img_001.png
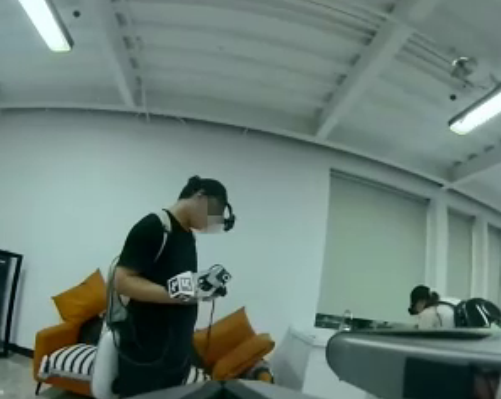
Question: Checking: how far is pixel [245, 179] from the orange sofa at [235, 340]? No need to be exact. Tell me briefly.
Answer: I'd say 149 cm.

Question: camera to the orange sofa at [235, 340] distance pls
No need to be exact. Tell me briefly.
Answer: Somewhere near 178 cm.

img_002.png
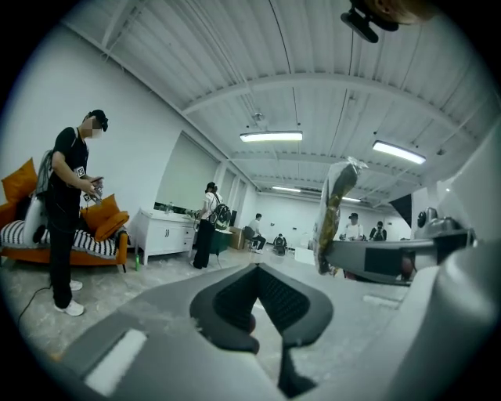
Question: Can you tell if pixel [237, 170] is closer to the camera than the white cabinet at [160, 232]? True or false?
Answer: False.

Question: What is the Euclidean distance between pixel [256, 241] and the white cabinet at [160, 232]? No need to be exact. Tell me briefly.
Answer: My estimate is 290 cm.

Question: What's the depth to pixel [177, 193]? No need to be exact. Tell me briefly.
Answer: Roughly 229 cm from the viewpoint.

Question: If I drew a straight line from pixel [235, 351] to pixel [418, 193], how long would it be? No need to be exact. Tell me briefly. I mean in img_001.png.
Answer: Looks like 282 cm.

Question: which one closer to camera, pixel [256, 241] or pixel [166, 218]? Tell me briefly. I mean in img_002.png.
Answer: Pixel [166, 218] is closer.

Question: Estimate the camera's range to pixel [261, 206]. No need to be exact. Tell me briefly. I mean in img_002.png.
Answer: Roughly 533 cm.

